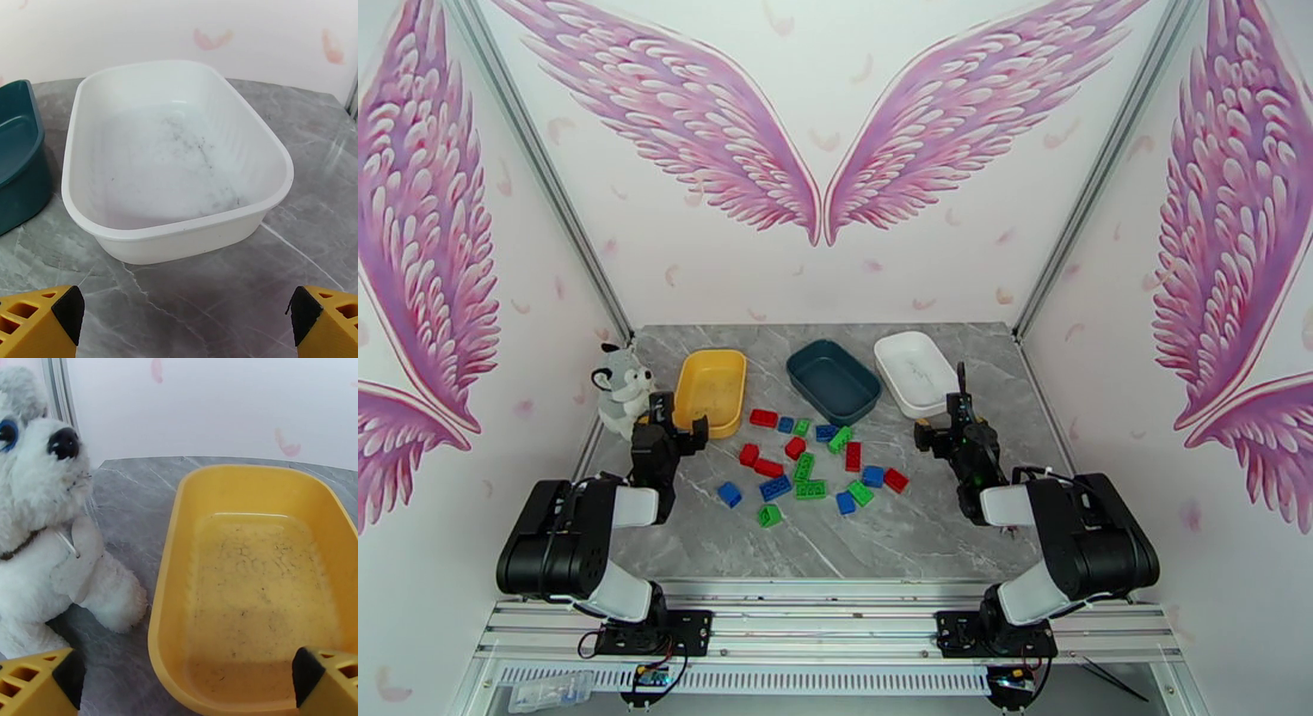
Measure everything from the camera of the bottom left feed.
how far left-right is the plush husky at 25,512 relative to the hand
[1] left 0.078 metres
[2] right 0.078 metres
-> 1
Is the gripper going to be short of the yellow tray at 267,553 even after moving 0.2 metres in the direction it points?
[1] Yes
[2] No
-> 2
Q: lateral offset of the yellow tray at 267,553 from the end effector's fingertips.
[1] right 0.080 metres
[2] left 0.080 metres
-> 1
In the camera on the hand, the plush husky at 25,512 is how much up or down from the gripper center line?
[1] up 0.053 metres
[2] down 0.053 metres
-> 1
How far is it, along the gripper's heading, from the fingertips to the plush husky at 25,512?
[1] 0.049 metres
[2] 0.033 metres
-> 2
